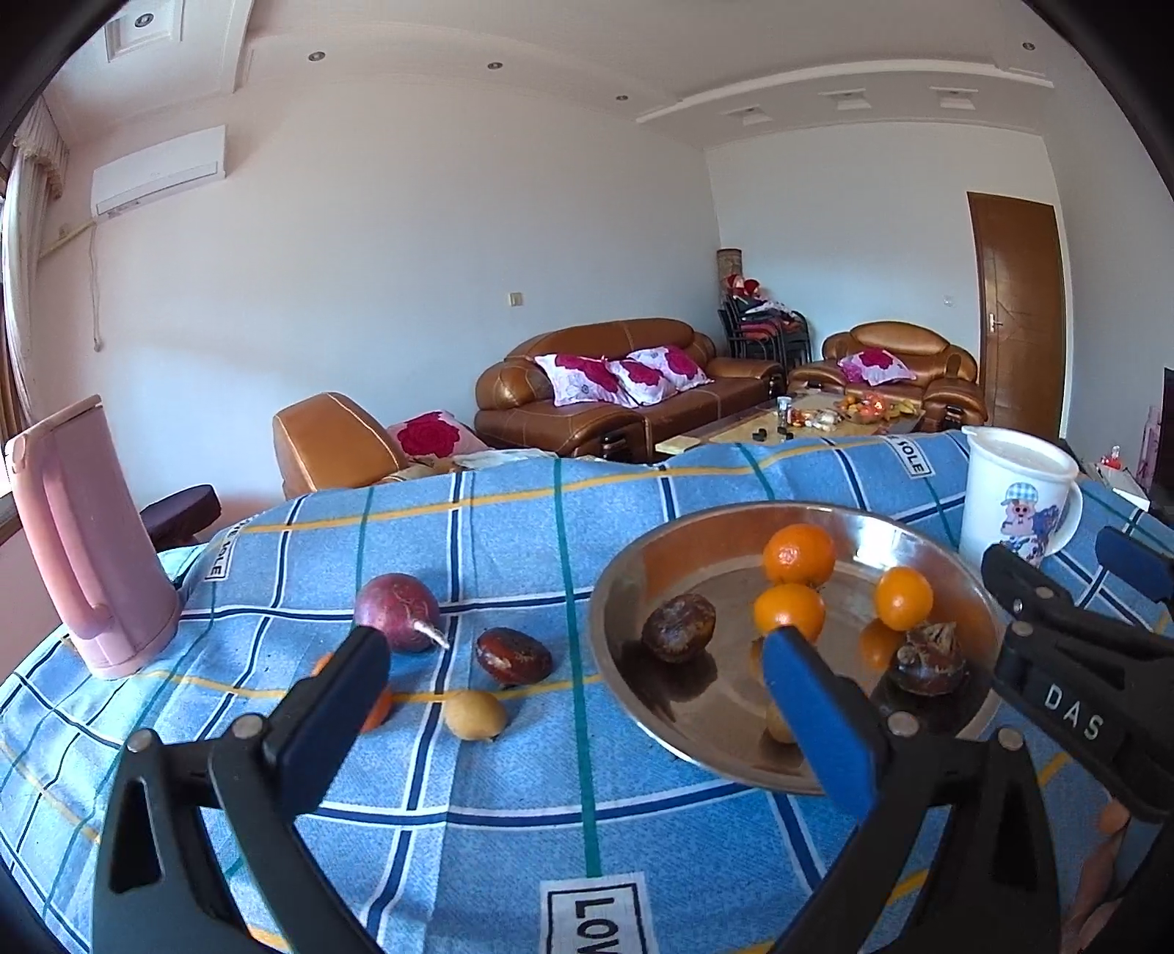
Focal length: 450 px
Input: Is the dark brown fruit seen at <513, 655> too wide to fit in the gripper, which opens to 2 cm? Return a boolean.
Output: true
Input: Would the purple passion fruit seen at <396, 610> have to shift to the right or to the left to be centred horizontally in the shot?
Output: right
